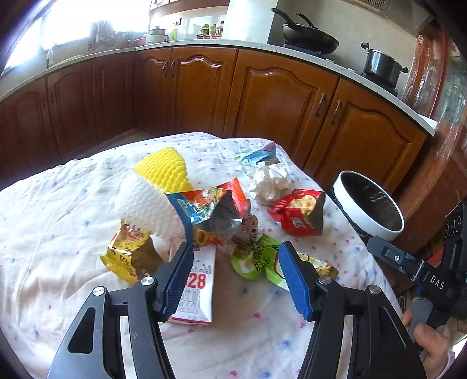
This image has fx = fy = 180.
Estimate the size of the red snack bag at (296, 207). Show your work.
Real size ~ 6.8 cm
Edge pixels: (294, 236), (298, 189)
Size in the image = sqrt((298 - 294)**2 + (236 - 189)**2) = 47 px
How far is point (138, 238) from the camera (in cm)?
16.8
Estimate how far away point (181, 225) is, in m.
0.178
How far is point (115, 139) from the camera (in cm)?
119.9
